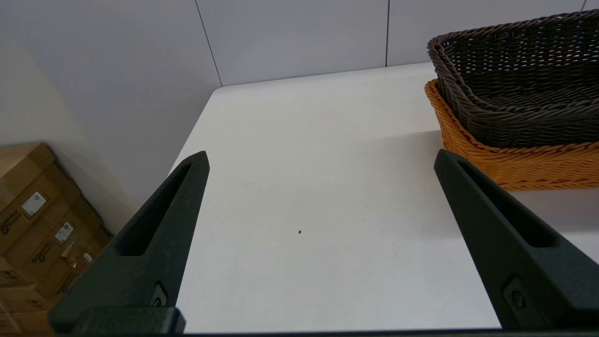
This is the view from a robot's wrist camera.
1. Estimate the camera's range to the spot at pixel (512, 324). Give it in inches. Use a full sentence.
Seen from the camera, the spot at pixel (512, 324) lies at a depth of 3.0 inches.
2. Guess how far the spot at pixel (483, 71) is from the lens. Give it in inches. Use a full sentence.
In camera coordinates, the spot at pixel (483, 71) has a depth of 18.1 inches.
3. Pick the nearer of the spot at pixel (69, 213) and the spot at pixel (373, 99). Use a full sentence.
Comparing the spot at pixel (69, 213) with the spot at pixel (373, 99), the nearer to the camera is the spot at pixel (373, 99).
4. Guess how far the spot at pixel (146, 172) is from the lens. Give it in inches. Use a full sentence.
The picture puts the spot at pixel (146, 172) at a depth of 37.2 inches.
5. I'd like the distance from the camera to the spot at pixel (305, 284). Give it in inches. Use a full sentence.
In camera coordinates, the spot at pixel (305, 284) has a depth of 12.4 inches.
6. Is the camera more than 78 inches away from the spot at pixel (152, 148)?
No
